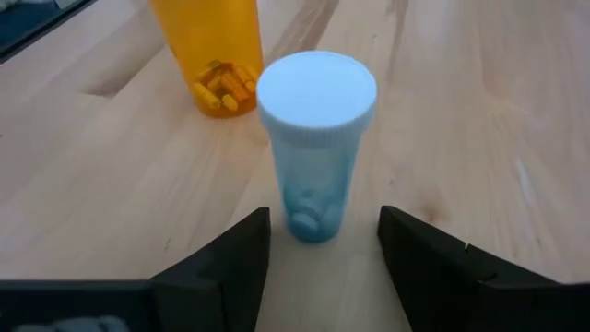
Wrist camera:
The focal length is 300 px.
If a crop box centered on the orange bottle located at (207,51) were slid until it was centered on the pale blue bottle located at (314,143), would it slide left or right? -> right
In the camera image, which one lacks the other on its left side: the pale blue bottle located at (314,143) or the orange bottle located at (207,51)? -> the orange bottle
